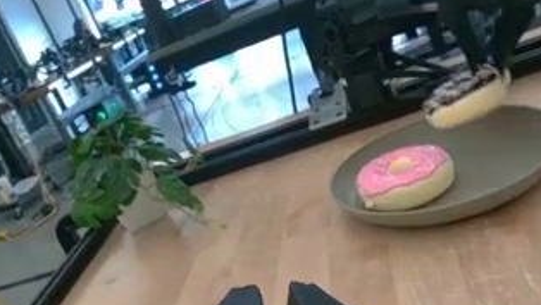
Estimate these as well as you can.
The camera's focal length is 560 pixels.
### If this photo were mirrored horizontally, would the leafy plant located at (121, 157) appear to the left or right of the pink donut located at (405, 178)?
right

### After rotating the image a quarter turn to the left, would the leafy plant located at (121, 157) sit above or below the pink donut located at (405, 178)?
below

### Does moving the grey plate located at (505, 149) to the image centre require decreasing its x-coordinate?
yes

